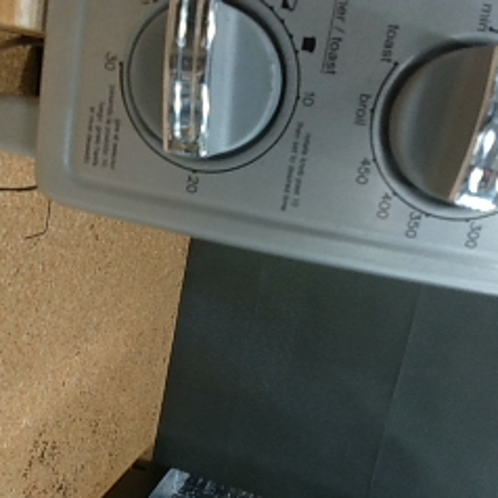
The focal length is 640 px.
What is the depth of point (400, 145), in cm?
14.6
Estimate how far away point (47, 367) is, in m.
0.353
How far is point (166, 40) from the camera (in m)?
0.136
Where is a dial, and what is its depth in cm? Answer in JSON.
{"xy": [473, 124], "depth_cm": 12.8}
